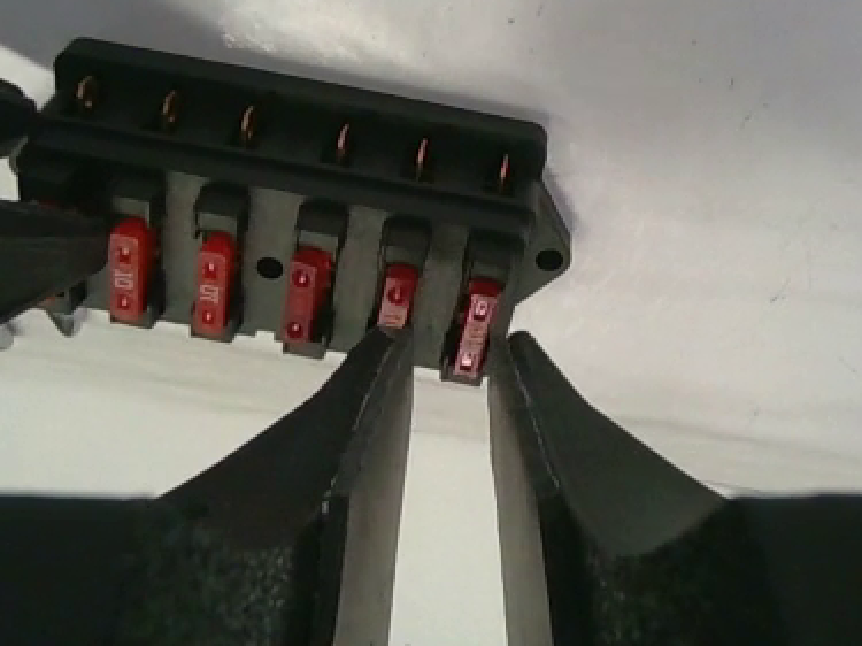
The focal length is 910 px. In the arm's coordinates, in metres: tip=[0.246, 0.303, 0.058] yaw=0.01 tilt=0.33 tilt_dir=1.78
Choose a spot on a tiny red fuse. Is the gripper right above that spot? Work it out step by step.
Tiny red fuse: pixel (483, 300)
Spot straight below the gripper: (441, 288)
Gap right in the image ≈ 0.008 m
Gap up in the image ≈ 0.002 m
Image right, in the arm's axes = (cos(yaw), sin(yaw)) = (cos(0.01), sin(0.01)) = (1.000, 0.010)
Image up, in the arm's axes = (-sin(yaw), cos(yaw)) = (-0.010, 1.000)
Move = gap right * image right + gap up * image up = 0.008 * (1.000, 0.010) + 0.002 * (-0.010, 1.000) = (0.008, 0.002) m
Goal = tip + move = (0.246, 0.303) + (0.008, 0.002) = (0.254, 0.305) m
Length of the move = sqrt(0.008^2 + 0.002^2) = 0.008 m
Lined up (within 0.02 m)? 0.008 < 0.02, so yes
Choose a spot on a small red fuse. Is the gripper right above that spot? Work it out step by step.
Small red fuse: pixel (309, 288)
Spot straight below the gripper: (441, 288)
Gap right in the image ≈ -0.023 m
Gap up in the image ≈ 0.003 m
Image right, in the arm's axes = (cos(yaw), sin(yaw)) = (cos(0.01), sin(0.01)) = (1.000, 0.010)
Image up, in the arm's axes = (-sin(yaw), cos(yaw)) = (-0.010, 1.000)
Move = gap right * image right + gap up * image up = -0.023 * (1.000, 0.010) + 0.003 * (-0.010, 1.000) = (-0.023, 0.003) m
Goal = tip + move = (0.246, 0.303) + (-0.023, 0.003) = (0.223, 0.306) m
Length of the move = sqrt((-0.023)^2 + 0.003^2) = 0.023 m
Lined up (within 0.02 m)? 0.023 >= 0.02, so no
